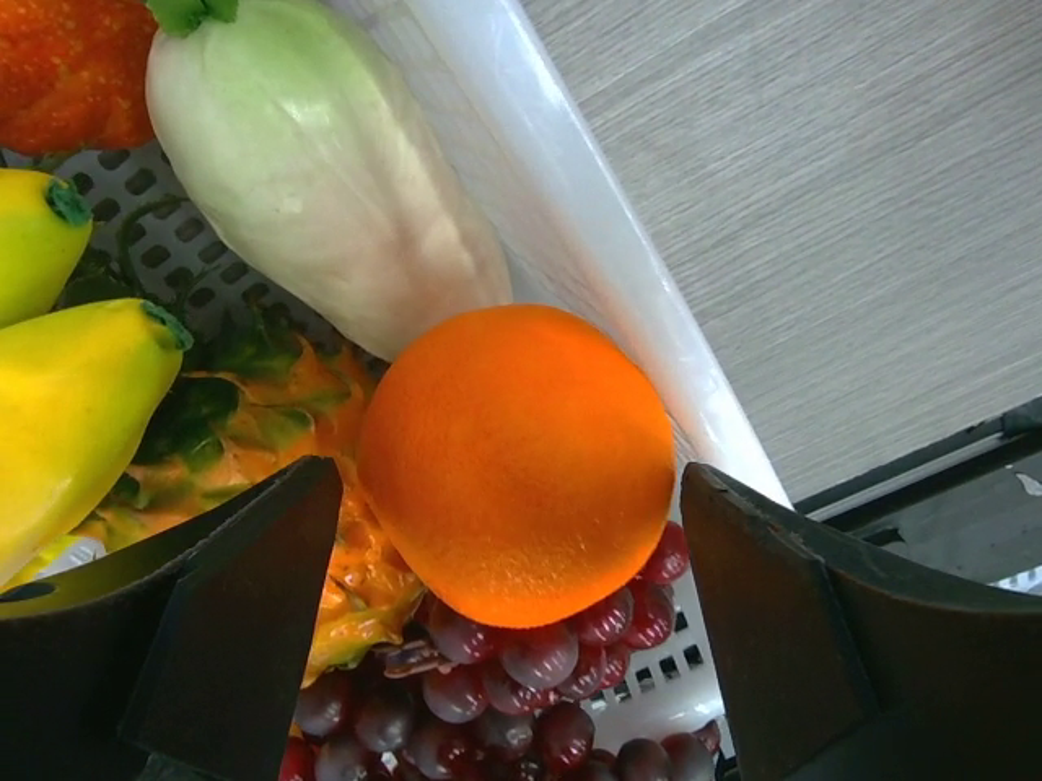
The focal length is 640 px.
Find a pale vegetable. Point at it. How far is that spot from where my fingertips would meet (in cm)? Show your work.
Where the fingertips would meet: pixel (508, 472), depth ≈ 14.9 cm
Pale vegetable: pixel (318, 171), depth ≈ 12.2 cm
Ahead = object depth - fingertip depth = 12.2 - 14.9 = -2.7 cm
Right of the fingertips ≈ -3.6 cm
Down from the fingertips ≈ -6.1 cm
Distance = √(ahead² + right² + down²) = √((-2.7)² + (-3.6)² + (-6.1)²) = 7.6 cm
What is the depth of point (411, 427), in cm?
13.5
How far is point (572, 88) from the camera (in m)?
0.201
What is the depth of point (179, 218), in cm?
18.8
